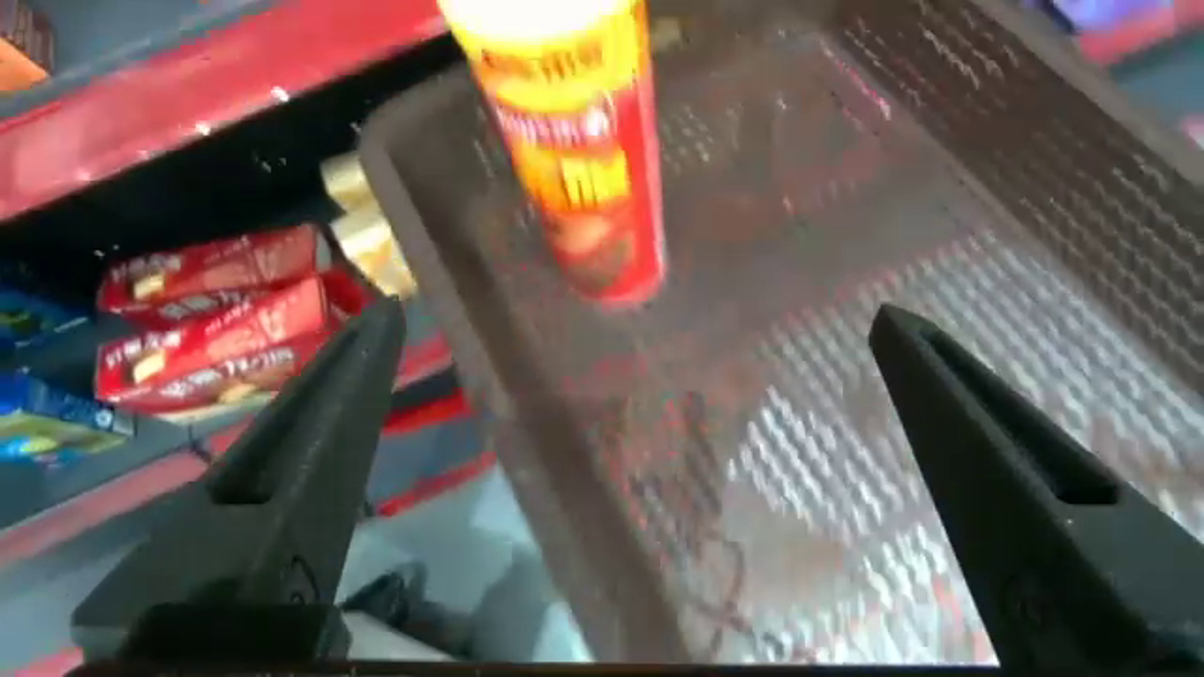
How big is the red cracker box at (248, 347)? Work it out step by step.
Actual span ≈ 23.2 cm
Opposite edges: (98, 397), (337, 319)
Apparent span = sqrt((337 - 98)^2 + (397 - 319)^2) = 251 px
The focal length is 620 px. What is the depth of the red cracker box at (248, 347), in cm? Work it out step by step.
Distance from the camera = focal length * actual span / apparent span = 620 * 23.2 / 251 = 57.3 cm
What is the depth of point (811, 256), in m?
0.405
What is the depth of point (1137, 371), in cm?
35.8
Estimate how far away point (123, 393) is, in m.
0.577
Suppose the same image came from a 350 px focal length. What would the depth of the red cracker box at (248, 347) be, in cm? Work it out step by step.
Distance from the camera = focal length * actual span / apparent span = 350 * 23.2 / 251 = 32.4 cm
